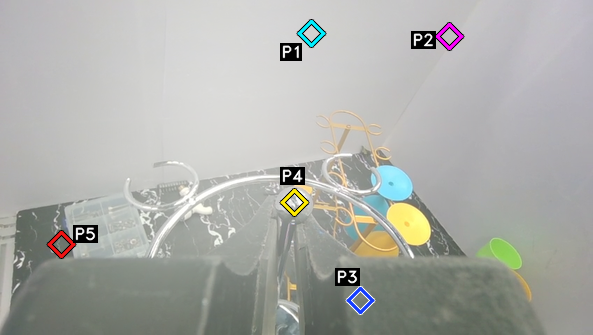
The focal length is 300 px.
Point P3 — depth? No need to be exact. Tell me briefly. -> The range from the camera to point P3 is 0.03 m.
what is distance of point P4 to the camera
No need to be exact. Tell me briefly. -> The range from the camera to point P4 is 0.11 m.
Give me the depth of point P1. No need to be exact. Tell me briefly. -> The distance from the camera to point P1 is 0.65 m.
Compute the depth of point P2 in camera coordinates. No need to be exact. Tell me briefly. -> Measured from the camera, point P2 is 0.85 m away.
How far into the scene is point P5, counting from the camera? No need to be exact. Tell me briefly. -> The camera sees point P5 at a depth of 0.64 m.
